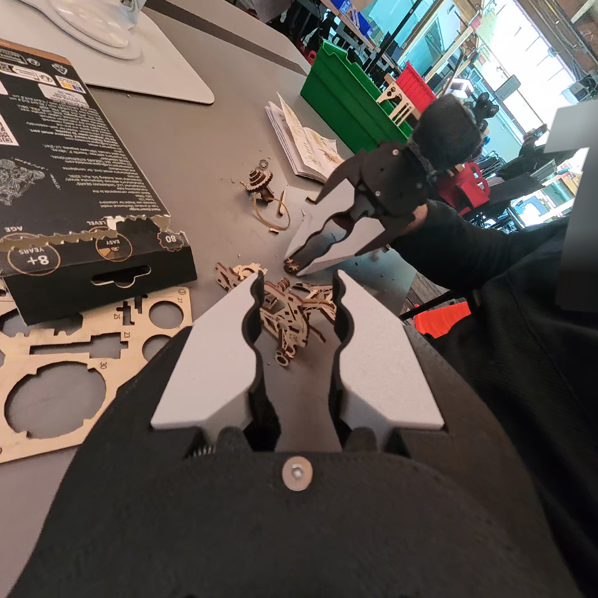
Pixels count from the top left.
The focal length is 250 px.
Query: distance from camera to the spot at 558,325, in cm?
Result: 21.1 cm
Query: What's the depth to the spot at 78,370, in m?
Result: 0.132 m
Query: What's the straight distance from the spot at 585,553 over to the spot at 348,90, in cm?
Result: 72.4 cm
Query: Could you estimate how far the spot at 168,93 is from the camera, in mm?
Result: 288 mm
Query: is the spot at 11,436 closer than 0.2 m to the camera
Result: yes
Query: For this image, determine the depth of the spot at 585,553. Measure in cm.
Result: 14.4 cm
